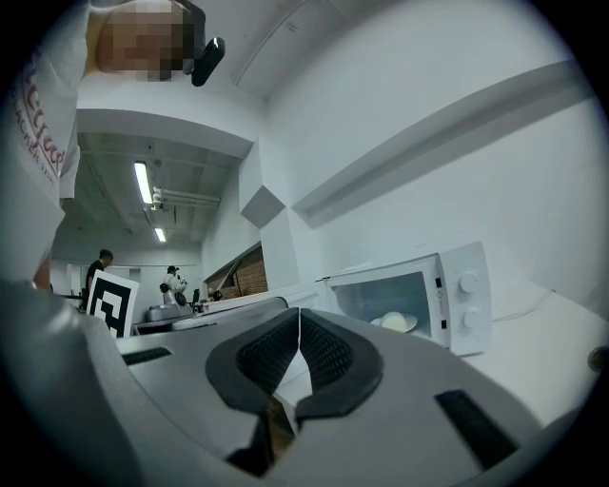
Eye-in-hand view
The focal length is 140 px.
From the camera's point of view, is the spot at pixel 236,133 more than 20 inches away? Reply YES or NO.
YES

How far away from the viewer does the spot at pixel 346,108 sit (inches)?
24.0 inches, roughly.

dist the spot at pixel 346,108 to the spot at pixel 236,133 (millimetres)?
It's about 856 millimetres.

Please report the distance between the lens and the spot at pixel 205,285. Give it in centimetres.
Roughly 446.1 centimetres.

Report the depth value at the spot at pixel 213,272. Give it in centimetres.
About 310.2 centimetres.

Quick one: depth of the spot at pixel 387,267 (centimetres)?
33.5 centimetres, roughly.

